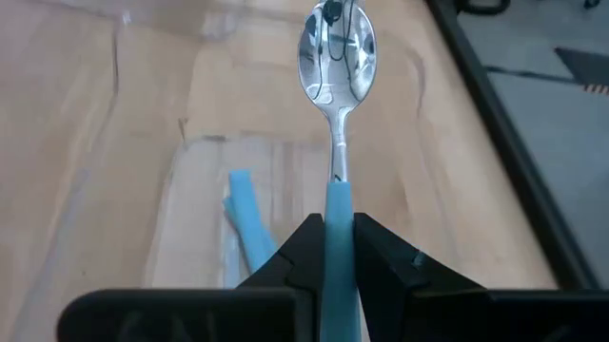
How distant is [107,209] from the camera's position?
0.204 metres

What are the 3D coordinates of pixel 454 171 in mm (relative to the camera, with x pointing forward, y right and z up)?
(283, 135, -1)

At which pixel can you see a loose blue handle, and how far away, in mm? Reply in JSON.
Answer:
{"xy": [249, 228], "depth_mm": 207}

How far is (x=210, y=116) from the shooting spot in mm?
263

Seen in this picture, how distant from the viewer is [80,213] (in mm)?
199

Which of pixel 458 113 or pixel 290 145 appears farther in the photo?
pixel 458 113

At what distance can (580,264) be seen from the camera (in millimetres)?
238

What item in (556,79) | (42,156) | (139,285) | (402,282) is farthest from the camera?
(556,79)

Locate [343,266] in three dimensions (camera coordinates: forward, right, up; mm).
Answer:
(88, 10, -27)

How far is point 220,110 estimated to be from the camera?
269 millimetres

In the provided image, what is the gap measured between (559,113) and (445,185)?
210.5cm

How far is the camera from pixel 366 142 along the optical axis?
28.3 cm

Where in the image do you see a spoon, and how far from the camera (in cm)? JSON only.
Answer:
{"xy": [338, 66], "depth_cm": 11.3}

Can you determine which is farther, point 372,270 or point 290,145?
point 290,145

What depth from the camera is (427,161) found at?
11.15 inches

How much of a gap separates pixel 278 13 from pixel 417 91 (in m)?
0.188

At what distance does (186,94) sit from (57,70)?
108mm

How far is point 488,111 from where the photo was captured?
32.6 cm

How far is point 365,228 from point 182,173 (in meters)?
0.177
